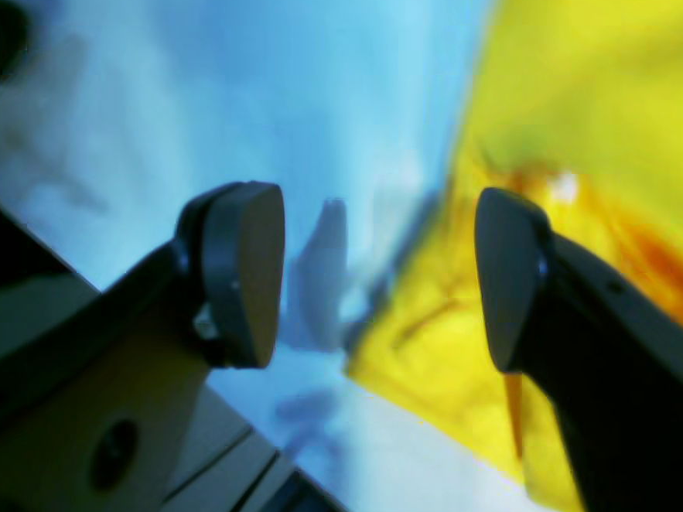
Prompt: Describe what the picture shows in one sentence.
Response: A blurry close-up shows two dark gripper fingers over a crumpled yellow cloth with orange areas, lying on a pale bluish surface.

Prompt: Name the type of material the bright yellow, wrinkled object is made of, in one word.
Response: Fabric

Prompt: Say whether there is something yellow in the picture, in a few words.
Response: Yes, there is.

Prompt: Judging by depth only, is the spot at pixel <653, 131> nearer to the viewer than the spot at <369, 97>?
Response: yes

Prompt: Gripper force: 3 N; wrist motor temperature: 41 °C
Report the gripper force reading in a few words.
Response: It is 3 N.

